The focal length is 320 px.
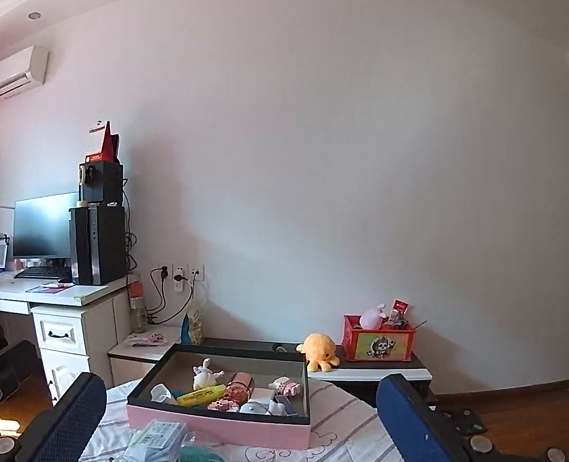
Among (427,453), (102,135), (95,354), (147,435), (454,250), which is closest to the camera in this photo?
(427,453)

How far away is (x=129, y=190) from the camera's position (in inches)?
63.33

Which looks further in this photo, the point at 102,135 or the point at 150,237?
the point at 150,237

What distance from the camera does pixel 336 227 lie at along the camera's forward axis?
5.265 feet

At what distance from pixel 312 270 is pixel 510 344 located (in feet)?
4.579

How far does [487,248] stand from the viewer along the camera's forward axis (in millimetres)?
1602

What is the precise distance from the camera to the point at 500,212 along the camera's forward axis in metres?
1.600

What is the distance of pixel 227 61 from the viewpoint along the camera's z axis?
161.0cm

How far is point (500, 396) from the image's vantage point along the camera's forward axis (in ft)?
5.229

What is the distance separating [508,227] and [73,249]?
7.598 feet

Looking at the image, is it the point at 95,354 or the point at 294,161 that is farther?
the point at 294,161

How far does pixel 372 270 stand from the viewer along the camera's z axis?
1.605 meters

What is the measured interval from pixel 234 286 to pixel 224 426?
122.8 cm

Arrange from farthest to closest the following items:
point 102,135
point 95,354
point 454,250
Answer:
point 454,250 > point 102,135 > point 95,354

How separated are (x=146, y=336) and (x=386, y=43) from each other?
2.075 metres

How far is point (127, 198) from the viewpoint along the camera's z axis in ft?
5.277

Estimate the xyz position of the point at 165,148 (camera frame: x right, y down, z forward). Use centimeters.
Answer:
(-61.3, -45.6, 160.8)

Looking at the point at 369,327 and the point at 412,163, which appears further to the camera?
the point at 412,163

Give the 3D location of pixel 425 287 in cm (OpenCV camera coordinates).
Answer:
(75.9, 27.1, 160.4)

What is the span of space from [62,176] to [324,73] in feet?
5.314

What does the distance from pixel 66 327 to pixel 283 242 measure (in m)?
1.081

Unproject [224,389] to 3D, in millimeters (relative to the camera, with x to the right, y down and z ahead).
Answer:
(-101, 275, 511)

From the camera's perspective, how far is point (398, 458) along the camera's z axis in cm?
36.2
